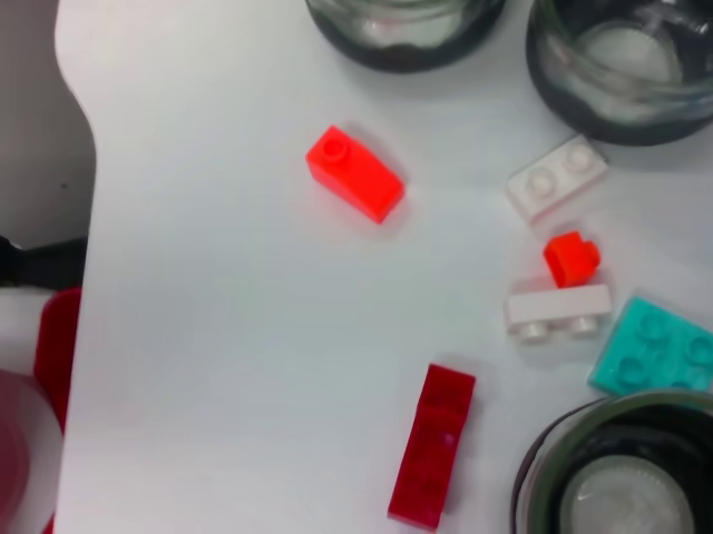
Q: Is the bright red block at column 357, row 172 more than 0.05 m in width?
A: No
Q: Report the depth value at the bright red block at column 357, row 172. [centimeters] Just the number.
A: 24.2
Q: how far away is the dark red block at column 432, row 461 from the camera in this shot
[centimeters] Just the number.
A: 21.6
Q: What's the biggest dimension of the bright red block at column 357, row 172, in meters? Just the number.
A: 0.037
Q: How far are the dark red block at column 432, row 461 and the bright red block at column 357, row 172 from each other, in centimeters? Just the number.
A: 10.3
